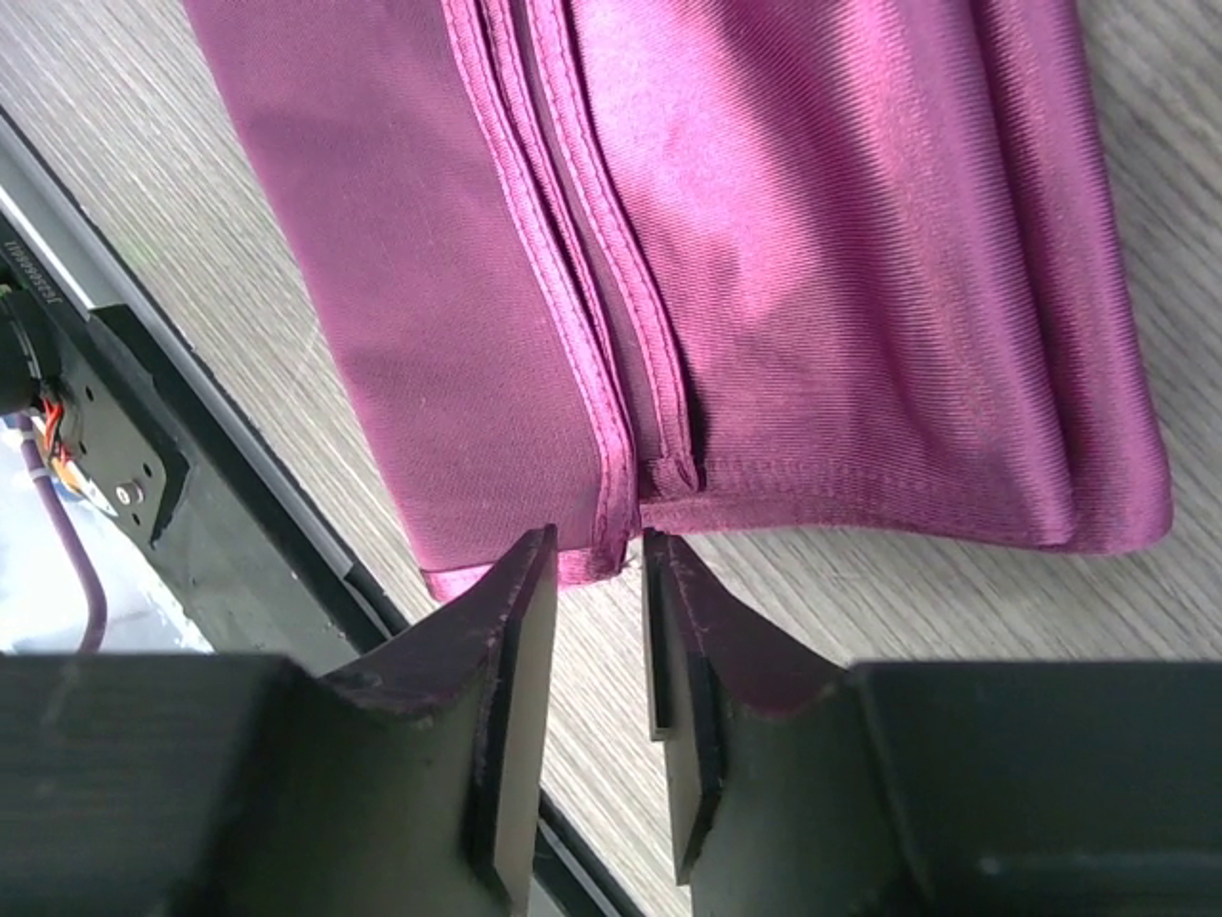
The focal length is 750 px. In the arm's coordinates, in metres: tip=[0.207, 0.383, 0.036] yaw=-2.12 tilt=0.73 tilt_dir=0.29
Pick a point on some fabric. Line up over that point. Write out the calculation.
Fabric: at (676, 266)
Going straight down, the gripper lands at: (619, 533)
Error right in the image ≈ 0.007 m
Error up in the image ≈ 0.054 m
Image right, in the arm's axes = (cos(yaw), sin(yaw)) = (cos(-2.12), sin(-2.12)) = (-0.522, -0.853)
Image up, in the arm's axes = (-sin(yaw), cos(yaw)) = (0.853, -0.522)
Move = error right × image right + error up × image up = 0.007 × (-0.522, -0.853) + 0.054 × (0.853, -0.522) = (0.042, -0.034) m
New position = tip + move = (0.207, 0.383) + (0.042, -0.034) = (0.249, 0.349) m
Length of the move = √(0.042² + (-0.034)²) = 0.054 m
Lined up already (within 0.02 m)? 0.054 ≥ 0.02, so no
